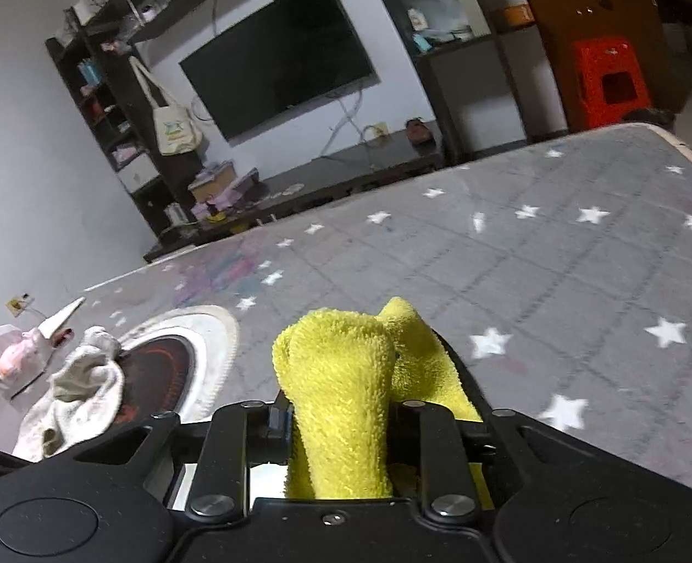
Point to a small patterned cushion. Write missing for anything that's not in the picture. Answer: missing
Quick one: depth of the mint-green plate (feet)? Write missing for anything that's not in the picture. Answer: missing
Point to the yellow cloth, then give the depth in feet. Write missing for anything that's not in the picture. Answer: (339, 393), 0.3 ft
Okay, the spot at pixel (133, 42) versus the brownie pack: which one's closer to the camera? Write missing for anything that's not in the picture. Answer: missing
